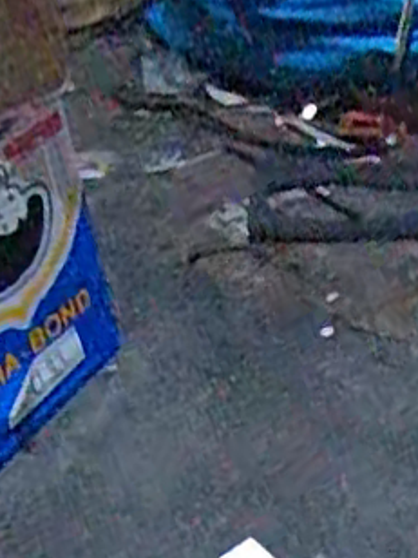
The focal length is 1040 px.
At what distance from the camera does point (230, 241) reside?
1067mm

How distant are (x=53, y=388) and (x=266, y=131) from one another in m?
0.670

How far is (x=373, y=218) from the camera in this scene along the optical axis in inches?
45.53

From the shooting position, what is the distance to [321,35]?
137.2 centimetres

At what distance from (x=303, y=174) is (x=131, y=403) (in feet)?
1.270

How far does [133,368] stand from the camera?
3.069 ft

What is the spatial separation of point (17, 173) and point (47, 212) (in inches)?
2.43

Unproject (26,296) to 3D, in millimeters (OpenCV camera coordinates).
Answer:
(-140, 14, 821)

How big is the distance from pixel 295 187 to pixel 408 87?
16.7 cm

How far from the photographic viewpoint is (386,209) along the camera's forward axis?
1161 mm

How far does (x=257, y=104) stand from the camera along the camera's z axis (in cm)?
139.8

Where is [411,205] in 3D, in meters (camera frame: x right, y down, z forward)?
(0.222, -0.080, 1.145)

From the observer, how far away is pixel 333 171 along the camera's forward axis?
3.909ft

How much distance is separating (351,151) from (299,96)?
22.5cm

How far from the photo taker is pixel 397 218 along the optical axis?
45.39 inches

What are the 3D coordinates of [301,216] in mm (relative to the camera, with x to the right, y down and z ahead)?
(100, -66, 1136)

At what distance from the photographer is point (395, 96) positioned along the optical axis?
1.172 meters
